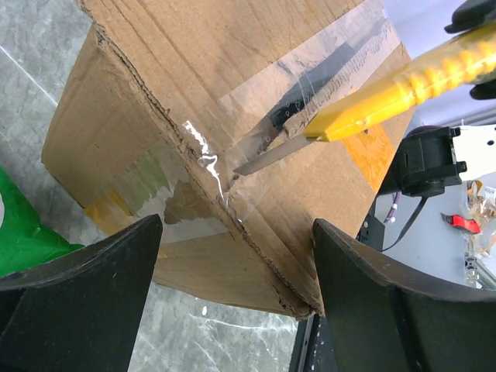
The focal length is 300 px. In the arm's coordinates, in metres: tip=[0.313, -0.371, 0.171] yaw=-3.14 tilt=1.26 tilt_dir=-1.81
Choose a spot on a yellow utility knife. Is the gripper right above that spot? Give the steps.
Yellow utility knife: at (463, 60)
Where the gripper would land: (234, 223)
Offset right in the picture ~ -0.007 m, after correcting for the viewing angle (in raw pixels, the point is right of the landing spot)
Offset up in the picture ~ 0.024 m
Picture right, in the arm's axes = (cos(yaw), sin(yaw)) = (cos(-3.14), sin(-3.14)) = (-1.000, -0.002)
Picture up, in the arm's axes = (-sin(yaw), cos(yaw)) = (0.002, -1.000)
Move = offset right * picture right + offset up * picture up = -0.007 * (-1.000, -0.002) + 0.024 * (0.002, -1.000) = (0.007, -0.024) m
New position = tip + move = (0.313, -0.371) + (0.007, -0.024) = (0.320, -0.395) m
Distance to move = sqrt(0.007**2 + (-0.024)**2) = 0.025 m
Lined up (within 0.02 m)? 0.025 >= 0.02, so no
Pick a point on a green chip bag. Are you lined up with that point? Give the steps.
Green chip bag: at (29, 244)
Where the gripper would land: (234, 223)
Offset right in the picture ~ -0.080 m
Offset up in the picture ~ -0.009 m
Picture right, in the arm's axes = (cos(yaw), sin(yaw)) = (cos(-3.14), sin(-3.14)) = (-1.000, -0.002)
Picture up, in the arm's axes = (-sin(yaw), cos(yaw)) = (0.002, -1.000)
Move = offset right * picture right + offset up * picture up = -0.080 * (-1.000, -0.002) + (-0.009) * (0.002, -1.000) = (0.080, 0.009) m
New position = tip + move = (0.313, -0.371) + (0.080, 0.009) = (0.393, -0.362) m
Distance to move = sqrt(0.080**2 + 0.009**2) = 0.081 m
Lined up (within 0.02 m)? 0.081 >= 0.02, so no
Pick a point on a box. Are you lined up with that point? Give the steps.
Box: at (183, 88)
Where the gripper would land: (234, 223)
Offset right in the picture ~ -0.045 m
Offset up in the picture ~ 0.042 m
Picture right, in the arm's axes = (cos(yaw), sin(yaw)) = (cos(-3.14), sin(-3.14)) = (-1.000, -0.002)
Picture up, in the arm's axes = (-sin(yaw), cos(yaw)) = (0.002, -1.000)
Move = offset right * picture right + offset up * picture up = -0.045 * (-1.000, -0.002) + 0.042 * (0.002, -1.000) = (0.045, -0.042) m
New position = tip + move = (0.313, -0.371) + (0.045, -0.042) = (0.358, -0.413) m
Distance to move = sqrt(0.045**2 + (-0.042)**2) = 0.062 m
Lined up (within 0.02 m)? 0.062 >= 0.02, so no
